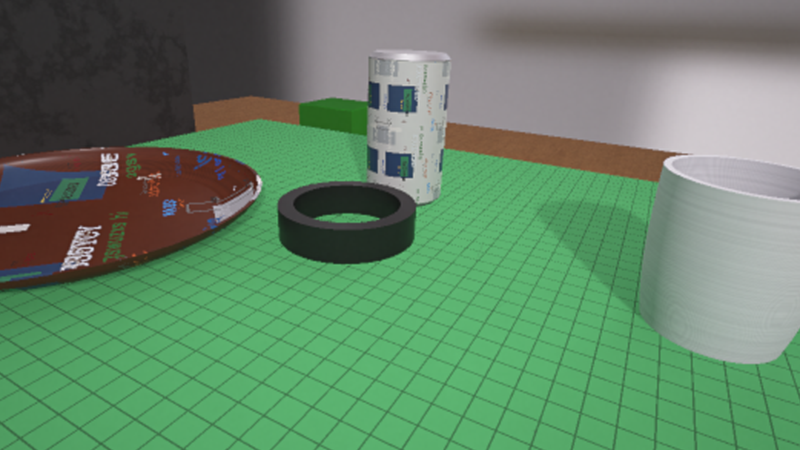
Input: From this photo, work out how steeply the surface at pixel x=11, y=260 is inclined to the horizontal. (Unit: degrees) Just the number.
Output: 0
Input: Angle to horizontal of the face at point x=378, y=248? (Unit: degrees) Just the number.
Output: 90
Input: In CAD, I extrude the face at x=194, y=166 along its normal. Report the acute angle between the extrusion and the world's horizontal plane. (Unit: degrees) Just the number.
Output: 58
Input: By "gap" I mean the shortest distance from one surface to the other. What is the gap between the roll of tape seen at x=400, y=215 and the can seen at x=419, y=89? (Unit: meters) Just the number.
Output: 0.013
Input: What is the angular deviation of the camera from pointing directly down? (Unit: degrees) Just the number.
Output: 67
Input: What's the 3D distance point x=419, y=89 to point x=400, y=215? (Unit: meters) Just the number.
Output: 0.106
